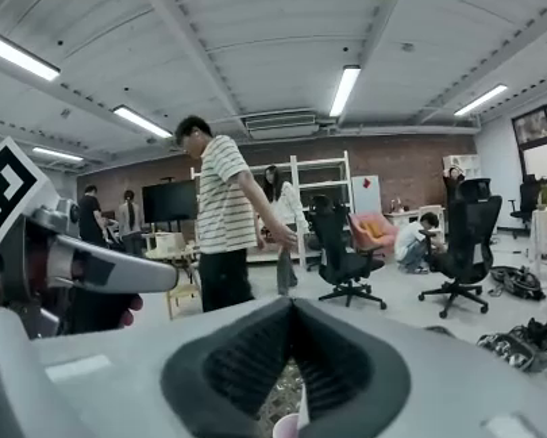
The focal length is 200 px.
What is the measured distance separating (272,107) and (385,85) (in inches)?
81.65

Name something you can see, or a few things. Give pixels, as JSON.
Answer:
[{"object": "straw", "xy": [301, 406]}]

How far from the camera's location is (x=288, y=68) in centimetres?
233.9

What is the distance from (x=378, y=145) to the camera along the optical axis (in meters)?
4.108

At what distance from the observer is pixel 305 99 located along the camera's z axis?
3.210 meters

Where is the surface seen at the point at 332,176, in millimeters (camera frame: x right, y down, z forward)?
(1286, -917, 4223)

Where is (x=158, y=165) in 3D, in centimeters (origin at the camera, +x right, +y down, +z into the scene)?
(-295.3, -130.5, 477.7)

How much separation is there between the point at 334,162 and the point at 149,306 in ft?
12.790

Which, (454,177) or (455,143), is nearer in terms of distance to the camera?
(454,177)

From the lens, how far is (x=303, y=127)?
372.8 cm

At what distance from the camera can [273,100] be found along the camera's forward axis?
3.226 metres

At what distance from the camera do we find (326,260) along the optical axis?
191.0 cm

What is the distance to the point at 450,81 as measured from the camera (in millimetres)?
2279

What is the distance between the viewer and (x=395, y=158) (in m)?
4.069

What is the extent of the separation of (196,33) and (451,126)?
216.23 inches

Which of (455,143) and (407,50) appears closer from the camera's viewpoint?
(407,50)

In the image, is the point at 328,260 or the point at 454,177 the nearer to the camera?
the point at 328,260

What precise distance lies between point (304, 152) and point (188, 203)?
2661 millimetres
